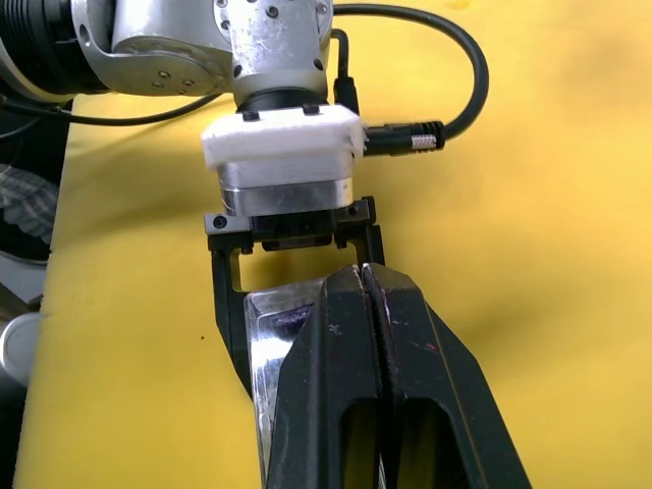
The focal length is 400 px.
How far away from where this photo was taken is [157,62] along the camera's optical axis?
0.191m

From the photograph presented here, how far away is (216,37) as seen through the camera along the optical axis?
18.1cm

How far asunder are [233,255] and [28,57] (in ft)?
0.468

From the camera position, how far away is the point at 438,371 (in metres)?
0.061

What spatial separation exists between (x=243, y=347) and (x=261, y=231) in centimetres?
5.1

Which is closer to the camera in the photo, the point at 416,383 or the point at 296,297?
the point at 416,383

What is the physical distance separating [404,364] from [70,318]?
22.3cm

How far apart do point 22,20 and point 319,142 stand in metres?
0.171

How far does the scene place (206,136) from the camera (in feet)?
0.384

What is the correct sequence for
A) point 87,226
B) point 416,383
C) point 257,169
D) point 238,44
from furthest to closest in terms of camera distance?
point 87,226 → point 238,44 → point 257,169 → point 416,383

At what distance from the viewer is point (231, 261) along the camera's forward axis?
0.184m

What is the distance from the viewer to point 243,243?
7.20 inches

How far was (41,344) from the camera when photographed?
0.212m

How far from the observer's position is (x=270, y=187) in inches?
5.01

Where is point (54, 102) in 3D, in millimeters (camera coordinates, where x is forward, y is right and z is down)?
(229, -158, -81)

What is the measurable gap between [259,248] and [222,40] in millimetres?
106

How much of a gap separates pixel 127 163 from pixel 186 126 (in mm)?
52

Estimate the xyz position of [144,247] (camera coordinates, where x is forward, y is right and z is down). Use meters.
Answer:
(0.244, -0.112, 0.003)

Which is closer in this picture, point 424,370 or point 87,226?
point 424,370

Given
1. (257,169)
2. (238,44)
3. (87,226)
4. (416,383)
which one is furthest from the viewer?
(87,226)

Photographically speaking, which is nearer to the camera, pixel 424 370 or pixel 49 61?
pixel 424 370

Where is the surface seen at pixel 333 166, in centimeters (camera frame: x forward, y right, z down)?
(12.6, 0.2, -2.4)

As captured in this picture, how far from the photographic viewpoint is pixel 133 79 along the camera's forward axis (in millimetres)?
205
